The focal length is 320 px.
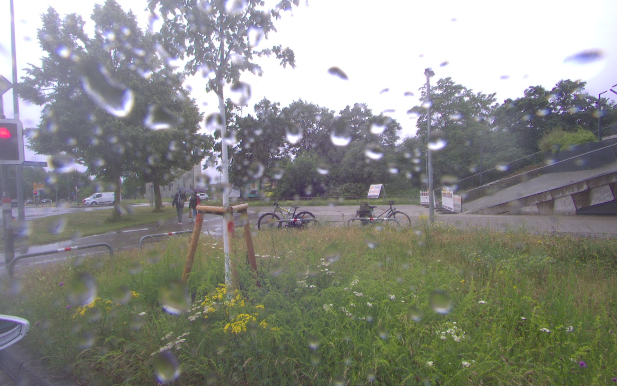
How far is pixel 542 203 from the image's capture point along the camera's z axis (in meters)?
13.4

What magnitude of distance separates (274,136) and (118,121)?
117 ft

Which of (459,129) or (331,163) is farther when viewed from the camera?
(331,163)

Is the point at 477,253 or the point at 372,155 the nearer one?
the point at 477,253

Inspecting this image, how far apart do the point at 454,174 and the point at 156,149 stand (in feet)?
121

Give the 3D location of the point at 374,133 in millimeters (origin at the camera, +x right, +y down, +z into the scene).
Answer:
(9022, -8632, 43523)

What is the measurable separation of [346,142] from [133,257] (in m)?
52.6

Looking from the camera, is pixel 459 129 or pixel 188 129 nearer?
pixel 188 129

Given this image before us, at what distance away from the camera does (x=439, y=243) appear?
6.45m

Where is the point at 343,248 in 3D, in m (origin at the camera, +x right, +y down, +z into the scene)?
(0.72, 0.98, 6.49)

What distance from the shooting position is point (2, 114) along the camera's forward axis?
726 cm

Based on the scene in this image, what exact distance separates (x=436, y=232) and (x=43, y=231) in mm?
14850

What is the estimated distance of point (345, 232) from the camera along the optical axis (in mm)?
8165

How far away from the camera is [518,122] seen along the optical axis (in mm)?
34732

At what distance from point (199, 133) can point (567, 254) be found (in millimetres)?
26258

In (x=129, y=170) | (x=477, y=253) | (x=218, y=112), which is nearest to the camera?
(x=218, y=112)

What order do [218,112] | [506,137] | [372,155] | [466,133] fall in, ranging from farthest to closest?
[372,155]
[466,133]
[506,137]
[218,112]

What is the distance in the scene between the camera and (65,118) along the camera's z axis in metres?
13.9

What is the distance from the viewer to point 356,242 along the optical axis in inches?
266

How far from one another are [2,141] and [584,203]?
18.9 meters

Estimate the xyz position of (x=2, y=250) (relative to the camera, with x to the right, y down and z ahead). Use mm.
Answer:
(-8741, 1405, 8998)

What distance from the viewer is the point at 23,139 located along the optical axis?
725 cm

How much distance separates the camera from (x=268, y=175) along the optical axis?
154 feet
